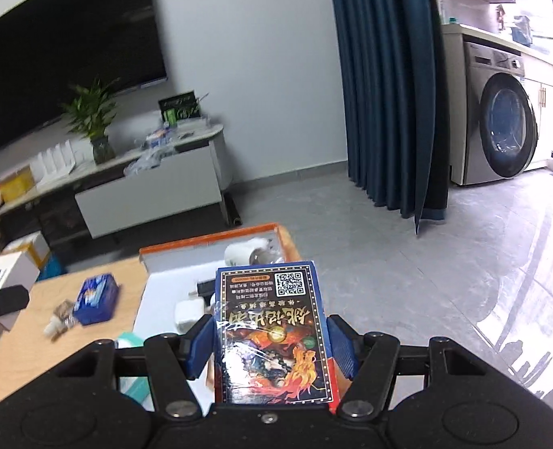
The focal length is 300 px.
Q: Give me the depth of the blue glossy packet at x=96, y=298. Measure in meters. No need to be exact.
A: 0.37m
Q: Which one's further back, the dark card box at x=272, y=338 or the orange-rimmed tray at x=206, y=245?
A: The orange-rimmed tray
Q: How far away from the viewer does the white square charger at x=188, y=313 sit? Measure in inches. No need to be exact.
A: 13in
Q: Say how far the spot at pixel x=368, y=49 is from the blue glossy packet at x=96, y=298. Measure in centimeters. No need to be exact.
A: 128cm
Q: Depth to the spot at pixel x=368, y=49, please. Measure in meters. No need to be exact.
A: 1.08m
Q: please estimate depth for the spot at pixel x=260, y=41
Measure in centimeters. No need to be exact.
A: 133cm
